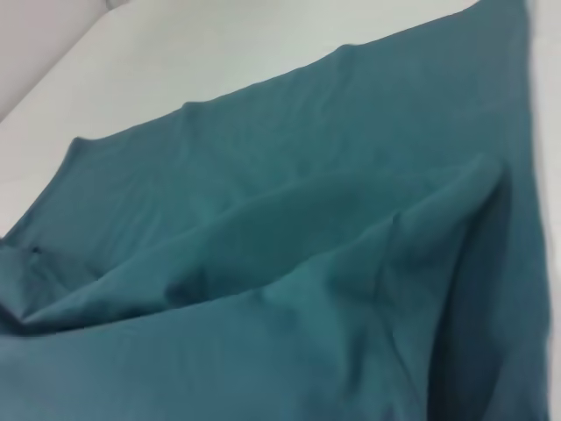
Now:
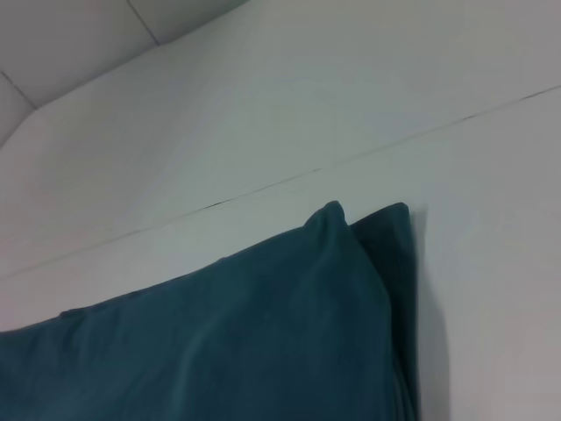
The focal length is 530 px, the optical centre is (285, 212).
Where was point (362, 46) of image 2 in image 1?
out of view
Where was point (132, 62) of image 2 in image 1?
out of view
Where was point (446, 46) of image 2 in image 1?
out of view
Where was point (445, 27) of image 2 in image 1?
out of view
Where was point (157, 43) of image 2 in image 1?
out of view
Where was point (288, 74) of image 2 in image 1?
out of view
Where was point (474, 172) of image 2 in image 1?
out of view
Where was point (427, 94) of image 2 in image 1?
out of view
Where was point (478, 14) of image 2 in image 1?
out of view
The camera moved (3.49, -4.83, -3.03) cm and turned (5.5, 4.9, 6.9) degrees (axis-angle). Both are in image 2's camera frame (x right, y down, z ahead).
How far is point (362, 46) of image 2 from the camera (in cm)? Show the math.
Same point in image 1: out of view, so can't triangulate
Depth ~ 60.9 cm
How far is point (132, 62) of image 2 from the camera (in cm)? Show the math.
Same point in image 1: out of view, so can't triangulate
Depth ~ 108.2 cm
